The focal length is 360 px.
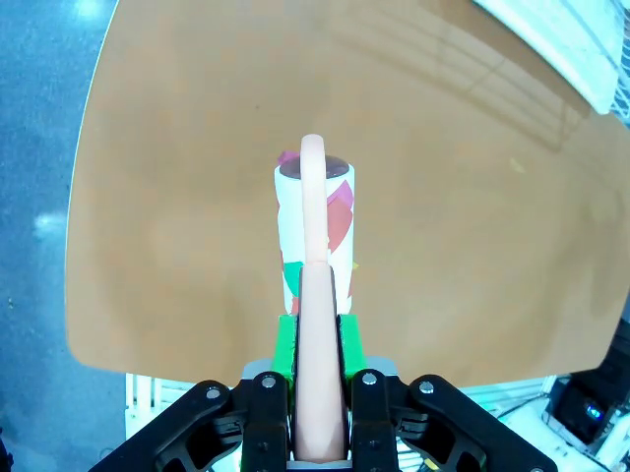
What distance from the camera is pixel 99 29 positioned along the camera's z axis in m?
0.98

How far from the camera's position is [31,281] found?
109.5cm

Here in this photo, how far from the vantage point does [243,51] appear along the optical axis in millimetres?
346

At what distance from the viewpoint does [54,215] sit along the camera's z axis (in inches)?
42.55

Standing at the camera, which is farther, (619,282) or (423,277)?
(619,282)

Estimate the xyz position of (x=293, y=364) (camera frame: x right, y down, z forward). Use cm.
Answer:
(-0.7, 4.2, 11.7)

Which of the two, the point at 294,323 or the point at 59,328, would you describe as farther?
the point at 59,328

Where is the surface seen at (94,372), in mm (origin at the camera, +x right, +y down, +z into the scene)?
(-924, 550, 1240)

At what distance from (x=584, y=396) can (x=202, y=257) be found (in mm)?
2813

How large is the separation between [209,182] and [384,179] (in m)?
0.20

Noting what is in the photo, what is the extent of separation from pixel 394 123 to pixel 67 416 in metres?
1.77

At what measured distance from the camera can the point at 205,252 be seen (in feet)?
1.27

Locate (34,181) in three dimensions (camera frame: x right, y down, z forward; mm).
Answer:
(-1033, -224, 1030)

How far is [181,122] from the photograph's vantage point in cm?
34.8

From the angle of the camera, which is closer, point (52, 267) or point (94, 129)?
point (94, 129)

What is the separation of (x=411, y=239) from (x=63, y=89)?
1.29 metres

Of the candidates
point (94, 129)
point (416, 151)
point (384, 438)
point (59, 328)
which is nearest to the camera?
point (384, 438)

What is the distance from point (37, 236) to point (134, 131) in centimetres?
113.3

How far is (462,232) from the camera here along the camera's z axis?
0.47 meters

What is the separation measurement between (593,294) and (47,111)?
1.75m

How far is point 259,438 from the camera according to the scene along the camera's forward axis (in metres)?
0.08

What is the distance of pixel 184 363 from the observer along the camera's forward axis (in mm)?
408

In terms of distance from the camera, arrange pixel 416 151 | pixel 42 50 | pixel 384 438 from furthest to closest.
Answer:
pixel 42 50, pixel 416 151, pixel 384 438
